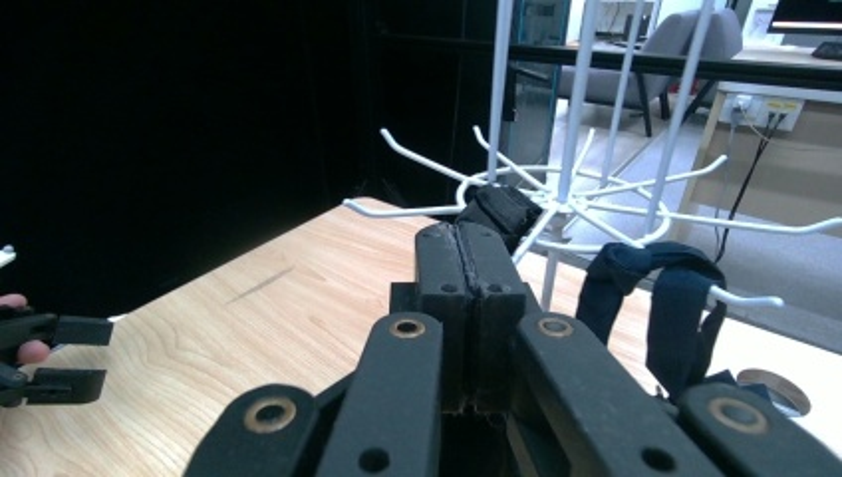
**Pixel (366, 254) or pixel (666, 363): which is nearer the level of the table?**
Pixel (366, 254)

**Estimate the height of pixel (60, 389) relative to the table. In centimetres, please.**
~6.6 cm

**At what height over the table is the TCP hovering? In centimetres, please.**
~23.3 cm

